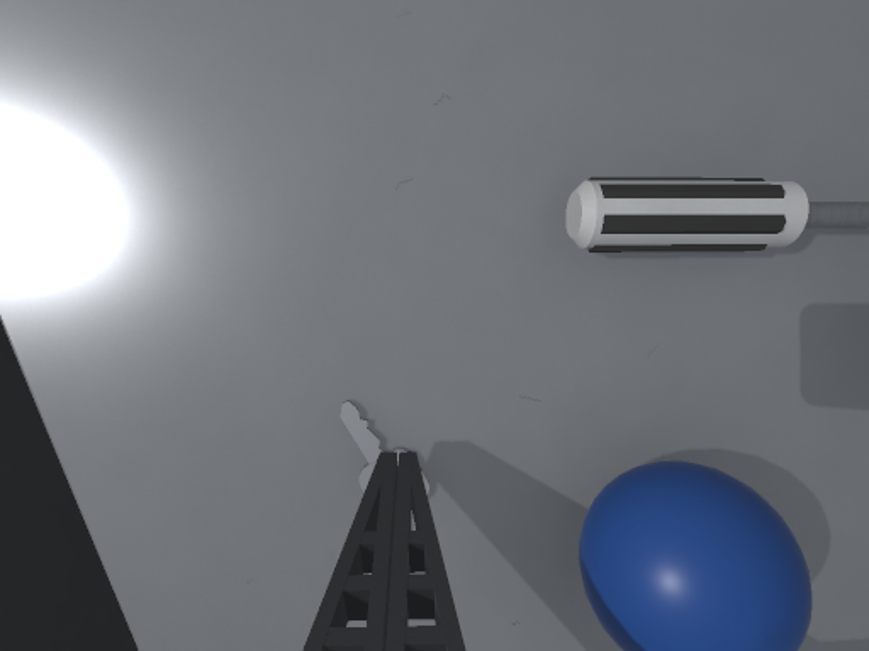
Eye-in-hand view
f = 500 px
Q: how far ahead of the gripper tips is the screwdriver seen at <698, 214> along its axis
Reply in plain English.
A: Roughly 31 millimeters.
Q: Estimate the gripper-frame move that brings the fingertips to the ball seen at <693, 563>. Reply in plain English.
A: 69 millimeters to the right, 0 millimeters down and 31 millimeters back in the hand's frame.
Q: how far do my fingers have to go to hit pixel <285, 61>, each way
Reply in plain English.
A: 32 millimeters to the left, 98 millimeters up and 61 millimeters forward to reach pixel <285, 61>.
